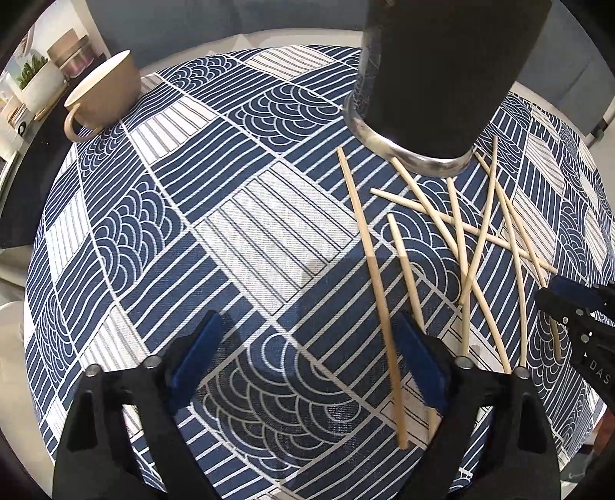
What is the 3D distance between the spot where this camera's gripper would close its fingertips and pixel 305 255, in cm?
3.3

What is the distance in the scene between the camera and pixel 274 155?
0.159m

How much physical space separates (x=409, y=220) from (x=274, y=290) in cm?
9.4

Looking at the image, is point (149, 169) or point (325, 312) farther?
point (149, 169)

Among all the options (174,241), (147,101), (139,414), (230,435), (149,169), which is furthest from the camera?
(147,101)

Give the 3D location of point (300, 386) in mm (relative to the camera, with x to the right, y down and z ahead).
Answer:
(-3, 73, 112)

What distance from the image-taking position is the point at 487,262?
5.19 inches

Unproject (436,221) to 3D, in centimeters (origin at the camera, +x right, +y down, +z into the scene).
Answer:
(8.5, -1.9, 13.7)

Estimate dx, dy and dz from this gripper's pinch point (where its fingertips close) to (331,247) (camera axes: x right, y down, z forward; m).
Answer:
(0.015, -0.037, 0.006)

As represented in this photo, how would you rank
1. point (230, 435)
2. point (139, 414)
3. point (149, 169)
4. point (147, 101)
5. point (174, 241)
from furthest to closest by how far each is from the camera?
point (147, 101), point (149, 169), point (174, 241), point (230, 435), point (139, 414)

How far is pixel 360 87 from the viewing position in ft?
0.433

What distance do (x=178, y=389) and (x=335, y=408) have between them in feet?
0.274

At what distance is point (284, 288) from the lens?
12.9cm

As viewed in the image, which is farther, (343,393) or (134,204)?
(134,204)

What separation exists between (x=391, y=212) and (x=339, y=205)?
33 millimetres

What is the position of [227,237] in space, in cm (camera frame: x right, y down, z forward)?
(-4.8, -0.8, 13.9)

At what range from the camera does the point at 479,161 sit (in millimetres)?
160

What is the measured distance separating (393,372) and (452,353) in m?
0.041

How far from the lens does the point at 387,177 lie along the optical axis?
5.99 inches

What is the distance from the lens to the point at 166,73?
0.215 m

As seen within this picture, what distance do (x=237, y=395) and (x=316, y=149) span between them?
0.167 m

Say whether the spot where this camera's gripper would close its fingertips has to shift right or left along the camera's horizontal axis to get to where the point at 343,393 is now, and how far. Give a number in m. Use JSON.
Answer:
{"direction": "right", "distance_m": 0.020}

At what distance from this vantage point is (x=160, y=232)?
14.1cm

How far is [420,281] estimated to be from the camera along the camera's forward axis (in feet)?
0.424

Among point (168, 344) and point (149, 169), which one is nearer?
point (168, 344)

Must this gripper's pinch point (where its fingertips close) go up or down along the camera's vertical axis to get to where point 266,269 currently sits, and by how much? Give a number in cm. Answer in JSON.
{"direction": "up", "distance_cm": 2.4}

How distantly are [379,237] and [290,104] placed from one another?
13.9 cm
